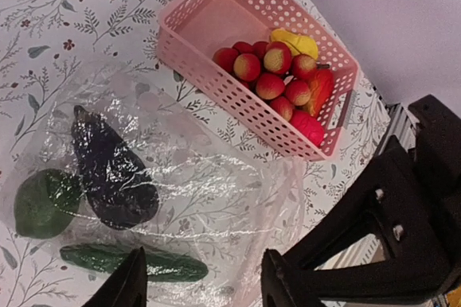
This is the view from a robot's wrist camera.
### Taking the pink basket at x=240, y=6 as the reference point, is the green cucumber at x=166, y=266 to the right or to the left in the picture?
left

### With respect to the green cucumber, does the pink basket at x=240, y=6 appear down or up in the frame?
up

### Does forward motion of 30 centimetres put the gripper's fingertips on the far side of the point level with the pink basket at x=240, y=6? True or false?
false

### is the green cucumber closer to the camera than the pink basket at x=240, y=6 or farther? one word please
closer

